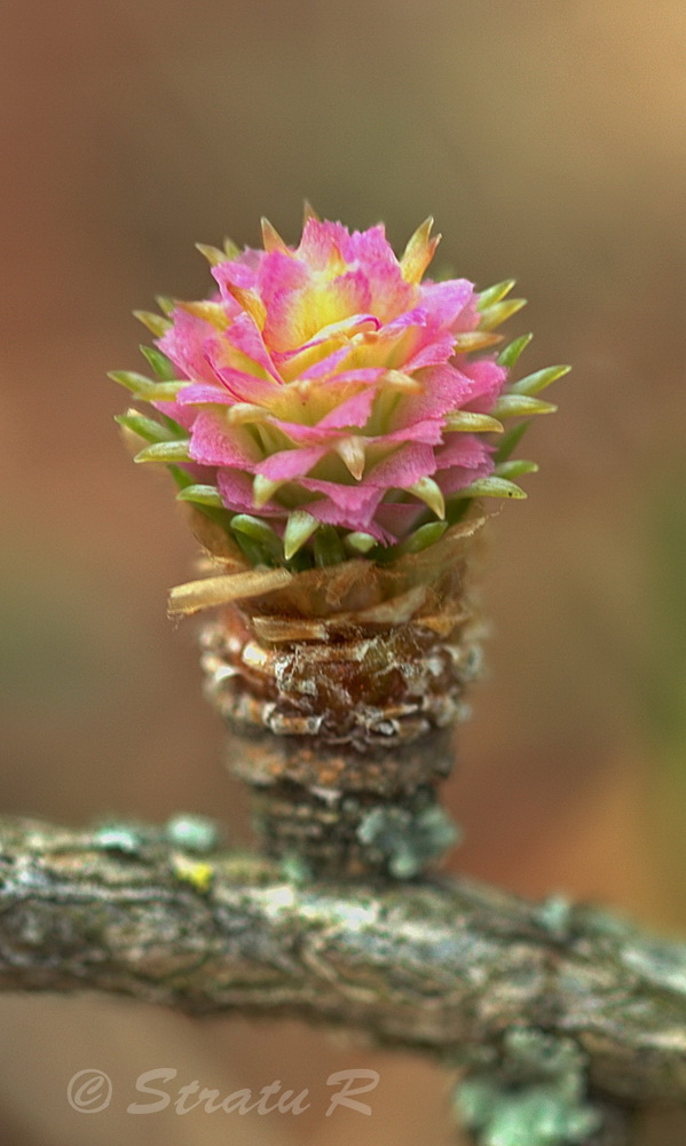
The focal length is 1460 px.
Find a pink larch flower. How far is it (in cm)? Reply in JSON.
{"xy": [331, 390], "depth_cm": 4.2}
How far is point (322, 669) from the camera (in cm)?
4.6
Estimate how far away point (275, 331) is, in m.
0.043
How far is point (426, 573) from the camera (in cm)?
4.5
